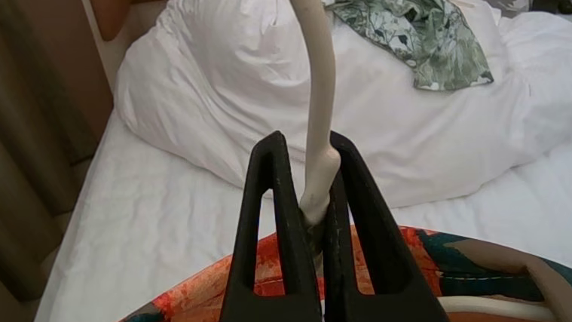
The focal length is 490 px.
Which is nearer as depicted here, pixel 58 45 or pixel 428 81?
pixel 428 81

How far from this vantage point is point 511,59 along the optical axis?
42.74 inches

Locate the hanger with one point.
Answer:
(313, 87)

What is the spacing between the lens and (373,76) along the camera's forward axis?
915 millimetres

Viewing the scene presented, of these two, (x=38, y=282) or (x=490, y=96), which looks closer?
(x=490, y=96)

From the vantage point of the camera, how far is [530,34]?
1238 millimetres

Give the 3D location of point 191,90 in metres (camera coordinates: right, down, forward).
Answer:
(-0.212, -0.156, 1.091)

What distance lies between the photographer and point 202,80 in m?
1.075

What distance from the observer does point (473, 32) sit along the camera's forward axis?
3.337 ft

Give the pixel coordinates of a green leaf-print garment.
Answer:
(410, 20)

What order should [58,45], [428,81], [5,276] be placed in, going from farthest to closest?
[58,45] > [5,276] > [428,81]

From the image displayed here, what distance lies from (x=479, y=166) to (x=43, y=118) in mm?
1649

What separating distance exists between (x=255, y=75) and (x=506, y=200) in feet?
1.825

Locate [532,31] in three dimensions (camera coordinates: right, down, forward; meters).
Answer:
(0.610, -0.321, 1.250)

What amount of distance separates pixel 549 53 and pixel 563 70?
68 mm

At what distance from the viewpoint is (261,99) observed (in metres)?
0.985

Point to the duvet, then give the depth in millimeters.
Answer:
(380, 102), 928 millimeters

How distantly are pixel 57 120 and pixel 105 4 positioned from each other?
0.751m

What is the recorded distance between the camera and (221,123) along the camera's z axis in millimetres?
1060

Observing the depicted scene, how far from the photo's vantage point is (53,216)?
1802mm
